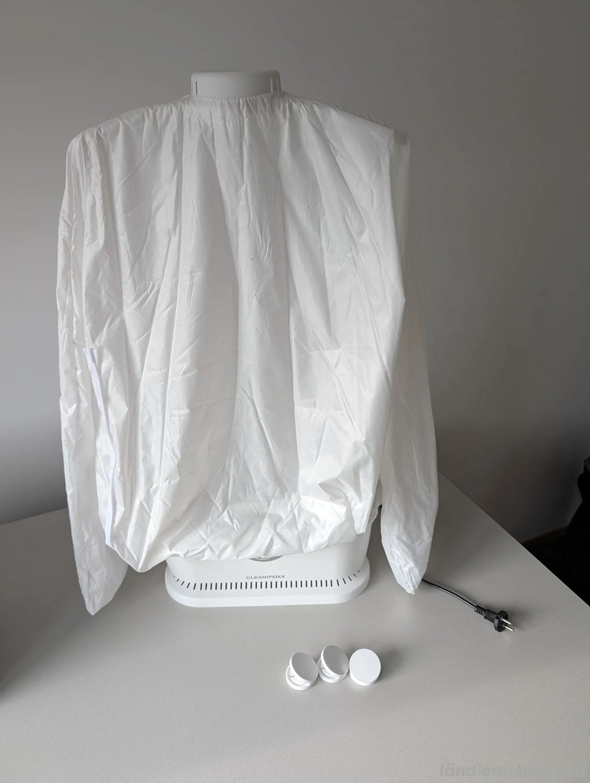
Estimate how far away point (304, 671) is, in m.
0.869
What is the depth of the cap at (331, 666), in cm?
89.7
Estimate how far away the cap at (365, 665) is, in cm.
89.1
